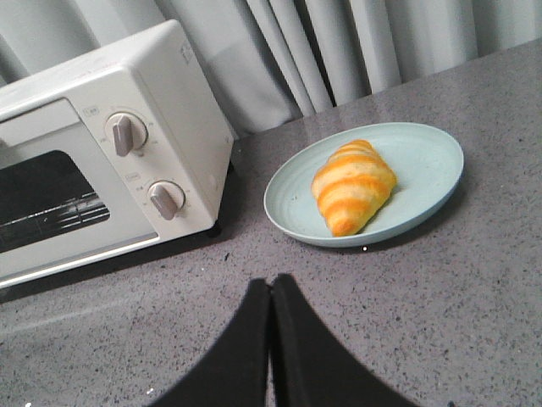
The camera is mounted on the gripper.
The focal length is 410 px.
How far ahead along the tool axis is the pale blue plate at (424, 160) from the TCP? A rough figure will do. ~315 millimeters.
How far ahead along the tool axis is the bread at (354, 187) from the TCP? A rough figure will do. ~258 millimeters.
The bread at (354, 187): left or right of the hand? Right.
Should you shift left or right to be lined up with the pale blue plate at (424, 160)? Right.
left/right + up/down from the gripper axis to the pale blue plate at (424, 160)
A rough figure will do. Right by 160 millimeters / down by 47 millimeters.
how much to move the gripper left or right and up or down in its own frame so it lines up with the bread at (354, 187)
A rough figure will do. Right by 77 millimeters / down by 57 millimeters.
